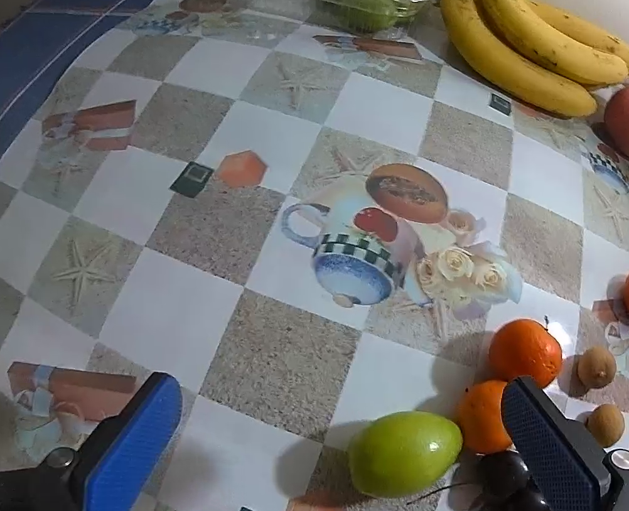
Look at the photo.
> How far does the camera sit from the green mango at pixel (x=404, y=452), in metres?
0.138
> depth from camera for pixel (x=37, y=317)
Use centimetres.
18.5
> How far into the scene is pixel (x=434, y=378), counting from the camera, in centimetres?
18.4
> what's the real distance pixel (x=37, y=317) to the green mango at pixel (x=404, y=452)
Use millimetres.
212
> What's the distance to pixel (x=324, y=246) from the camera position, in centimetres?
21.2
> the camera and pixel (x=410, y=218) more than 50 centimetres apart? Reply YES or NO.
NO
